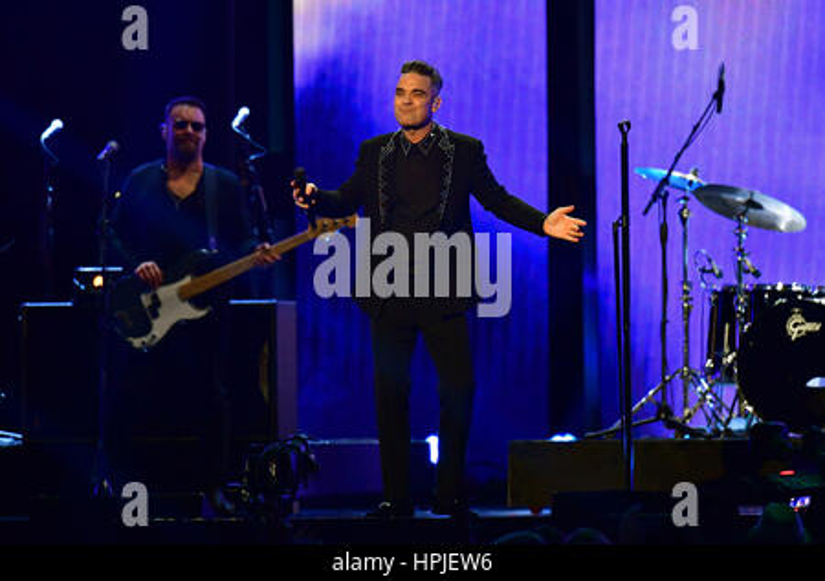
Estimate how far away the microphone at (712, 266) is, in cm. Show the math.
Opposite edges: (704, 250), (704, 276)
Physical span across the line of sight ≈ 14.6 cm
Span in pixels = 276 − 250 = 26 px
Focal length ≈ 2270 px
Distance = focal length × physical span ÷ span in pixels = 2270 × 14.6 ÷ 26 = 1274.7 cm
